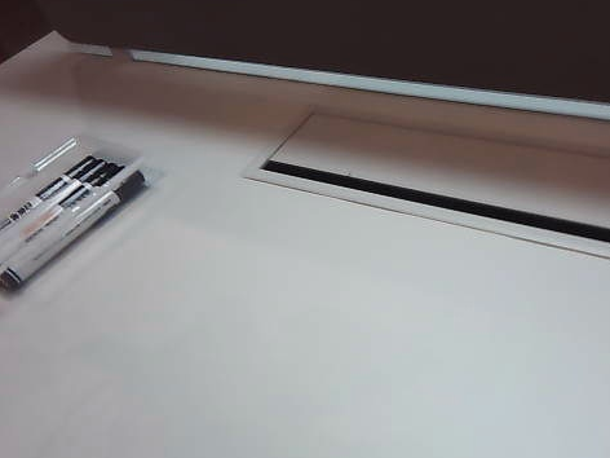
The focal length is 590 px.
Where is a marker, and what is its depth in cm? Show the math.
Location: (79, 218)
Edges: (0, 281), (138, 172)
Span in pixels = sqrt((138 - 0)**2 + (281 - 172)**2) = 176 px
Actual span ~ 14.3 cm
Distance from the camera = focal length * actual span / span in pixels = 590 * 14.3 / 176 = 47.9 cm
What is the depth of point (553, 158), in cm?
47.5
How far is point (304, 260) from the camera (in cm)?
44.4
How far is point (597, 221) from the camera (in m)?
0.420
